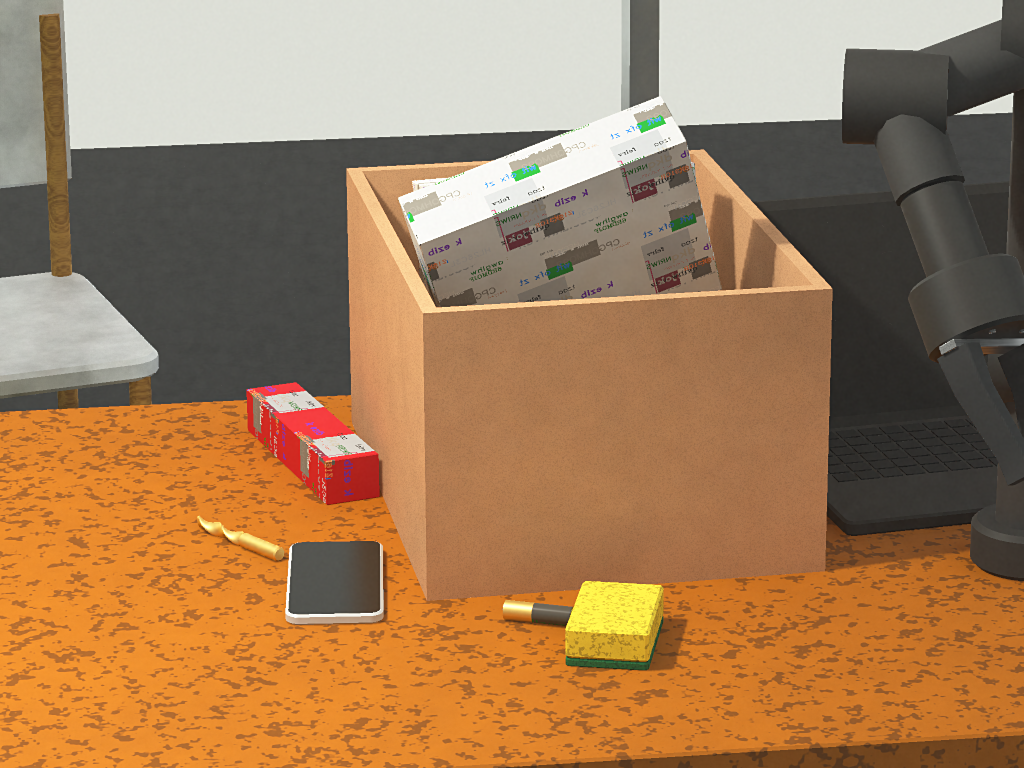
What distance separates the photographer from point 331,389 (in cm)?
561.6

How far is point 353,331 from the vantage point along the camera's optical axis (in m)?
2.821

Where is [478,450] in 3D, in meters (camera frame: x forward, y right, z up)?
(2.468, -0.024, -0.048)

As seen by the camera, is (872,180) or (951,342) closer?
(951,342)

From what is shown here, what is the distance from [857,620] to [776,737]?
212 mm

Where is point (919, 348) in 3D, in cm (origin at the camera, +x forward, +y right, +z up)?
(283.2, 33.7, 2.9)

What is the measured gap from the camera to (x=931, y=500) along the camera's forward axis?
2655 mm

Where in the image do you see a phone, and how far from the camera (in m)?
(335, 583), 2.509 m

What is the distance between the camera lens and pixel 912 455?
2748 mm

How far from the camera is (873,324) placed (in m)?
2.822

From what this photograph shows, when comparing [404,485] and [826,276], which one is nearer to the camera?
[404,485]

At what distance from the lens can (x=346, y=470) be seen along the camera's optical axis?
8.799ft

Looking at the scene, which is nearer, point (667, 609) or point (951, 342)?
point (951, 342)

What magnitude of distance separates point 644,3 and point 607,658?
2580 mm

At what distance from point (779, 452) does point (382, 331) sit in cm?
33.7

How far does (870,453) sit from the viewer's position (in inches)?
108.40

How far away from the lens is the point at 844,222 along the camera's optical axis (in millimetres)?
2815

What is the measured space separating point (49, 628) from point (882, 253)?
0.789 metres
